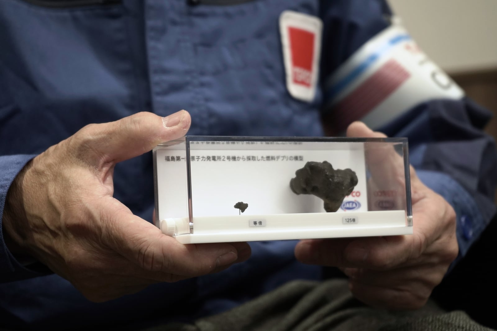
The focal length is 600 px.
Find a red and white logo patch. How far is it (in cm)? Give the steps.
Pixel: (301, 53)
Edges: (298, 12), (305, 100)
Size in the image = √((305 - 298)² + (100 - 12)²) = 88 px
Physical size ≈ 7.2 cm
Depth = focal length × physical size / size in the image = 600 × 7.2 / 88 = 49.1 cm
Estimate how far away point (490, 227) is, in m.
0.452
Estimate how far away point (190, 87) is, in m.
0.435
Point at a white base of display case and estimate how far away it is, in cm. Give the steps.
Pixel: (288, 226)
Edges: (162, 230), (411, 226)
Size in the image = √((411 - 162)² + (230 - 226)²) = 249 px
Physical size ≈ 12.5 cm
Depth = focal length × physical size / size in the image = 600 × 12.5 / 249 = 30.1 cm
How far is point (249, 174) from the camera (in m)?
0.319
